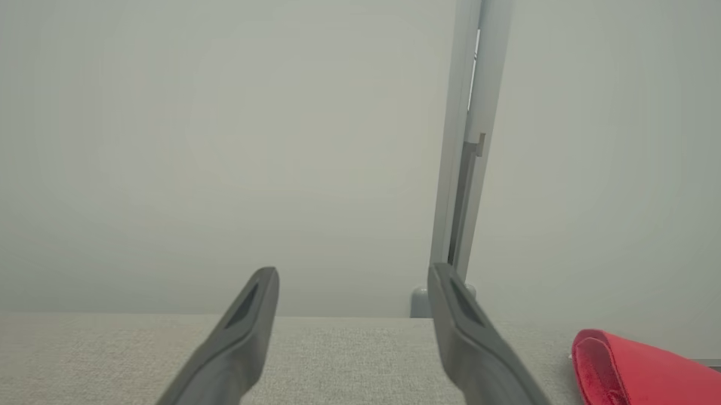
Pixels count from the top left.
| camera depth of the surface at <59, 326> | 0.330 m. |
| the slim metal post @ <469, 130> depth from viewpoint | 0.563 m. |
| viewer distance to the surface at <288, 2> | 0.504 m. |
